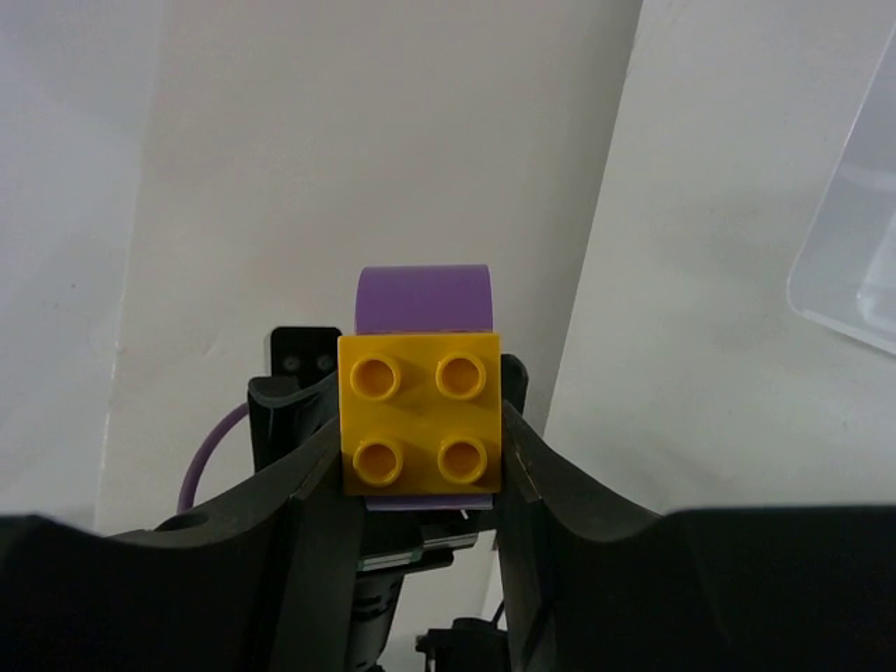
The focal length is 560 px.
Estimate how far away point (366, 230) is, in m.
0.704
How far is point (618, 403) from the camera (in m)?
0.529
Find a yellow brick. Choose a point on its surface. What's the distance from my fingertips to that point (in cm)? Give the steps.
Where the fingertips would meet: at (431, 411), depth ≈ 14.9 cm
Yellow brick: at (417, 392), depth ≈ 11.0 cm
Forward = object depth - fingertip depth = 11.0 - 14.9 = -3.9 cm
Right of the fingertips ≈ -0.1 cm
Down from the fingertips ≈ -0.9 cm
Total distance = sqrt(forward^2 + right^2 + down^2) = sqrt((-3.9)^2 + (-0.1)^2 + (-0.9)^2) = 4.0 cm
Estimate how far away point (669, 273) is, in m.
0.477
